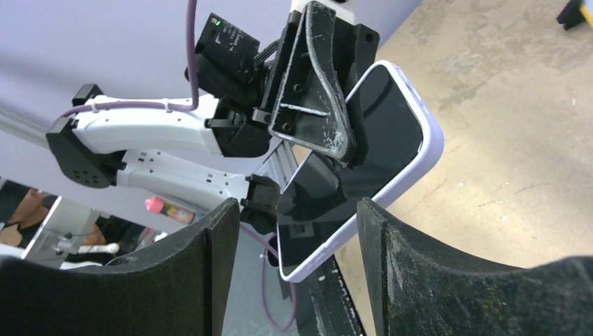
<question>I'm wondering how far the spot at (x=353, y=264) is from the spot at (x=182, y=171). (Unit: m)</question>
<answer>0.307 m</answer>
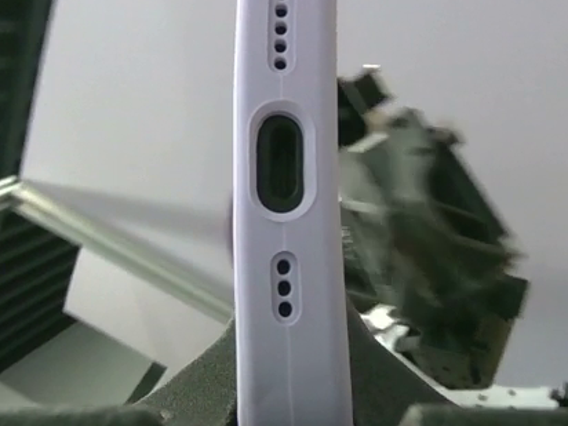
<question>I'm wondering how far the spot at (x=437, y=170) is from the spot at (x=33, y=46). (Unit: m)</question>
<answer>2.906 m</answer>
